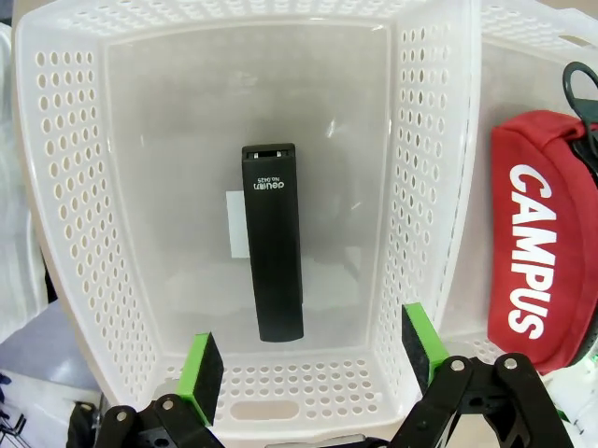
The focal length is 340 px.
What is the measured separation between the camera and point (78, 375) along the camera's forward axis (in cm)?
157.5

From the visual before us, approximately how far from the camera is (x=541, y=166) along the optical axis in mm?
169

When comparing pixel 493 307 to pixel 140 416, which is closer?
pixel 140 416

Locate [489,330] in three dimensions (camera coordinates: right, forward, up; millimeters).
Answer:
(174, 268, -93)

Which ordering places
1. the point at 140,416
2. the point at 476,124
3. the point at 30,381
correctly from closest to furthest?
1. the point at 140,416
2. the point at 476,124
3. the point at 30,381

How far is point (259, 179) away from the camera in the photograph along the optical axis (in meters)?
0.176

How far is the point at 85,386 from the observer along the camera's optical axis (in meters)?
1.614

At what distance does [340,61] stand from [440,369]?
17.3 cm

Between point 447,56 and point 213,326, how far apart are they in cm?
24.7

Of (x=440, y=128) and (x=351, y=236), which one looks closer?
(x=440, y=128)

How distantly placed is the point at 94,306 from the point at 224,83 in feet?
0.521

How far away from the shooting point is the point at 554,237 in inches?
7.46

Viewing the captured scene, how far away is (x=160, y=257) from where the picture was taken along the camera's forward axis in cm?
23.3

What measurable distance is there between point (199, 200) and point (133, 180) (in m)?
0.048

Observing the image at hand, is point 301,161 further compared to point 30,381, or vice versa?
point 30,381

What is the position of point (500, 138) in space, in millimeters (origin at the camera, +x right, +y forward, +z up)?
(135, 195, 61)

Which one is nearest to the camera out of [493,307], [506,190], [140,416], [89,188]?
[140,416]

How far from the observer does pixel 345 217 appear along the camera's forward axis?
0.755ft

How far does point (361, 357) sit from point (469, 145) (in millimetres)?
204

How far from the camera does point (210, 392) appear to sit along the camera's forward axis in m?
0.117

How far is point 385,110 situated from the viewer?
0.201m

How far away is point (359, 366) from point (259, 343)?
8.7 centimetres

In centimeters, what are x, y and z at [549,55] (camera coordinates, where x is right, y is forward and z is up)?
(19.2, 18.4, 13.4)
